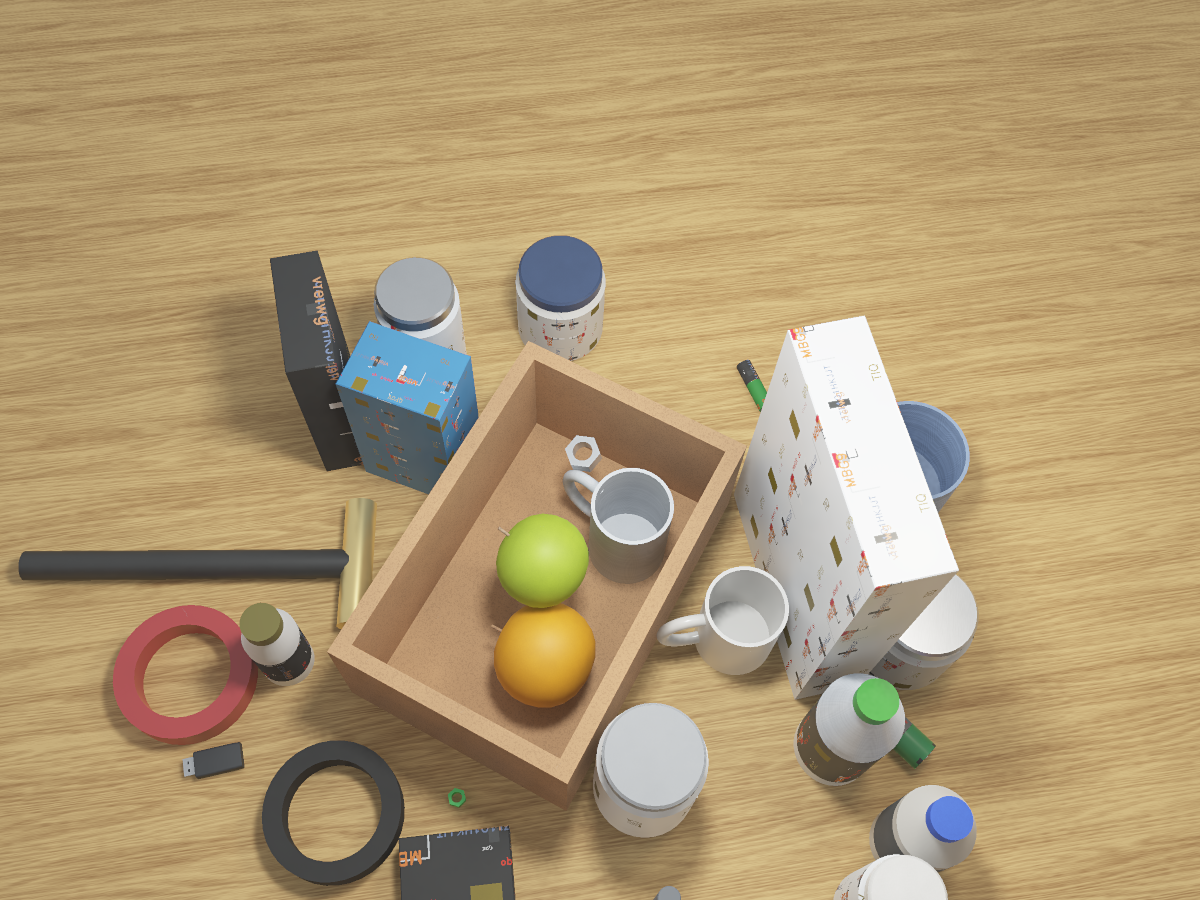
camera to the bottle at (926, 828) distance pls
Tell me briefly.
33.9 inches from the camera.

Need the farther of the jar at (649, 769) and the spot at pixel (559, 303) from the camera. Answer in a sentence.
That would be the spot at pixel (559, 303).

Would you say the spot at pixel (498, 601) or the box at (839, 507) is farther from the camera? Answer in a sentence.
The spot at pixel (498, 601) is further away.

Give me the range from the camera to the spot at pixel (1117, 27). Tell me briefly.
Roughly 52.7 inches from the viewpoint.

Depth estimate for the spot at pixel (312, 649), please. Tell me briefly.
Somewhere near 39.8 inches.

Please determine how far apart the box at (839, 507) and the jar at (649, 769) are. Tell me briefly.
Estimated: 9.2 inches.

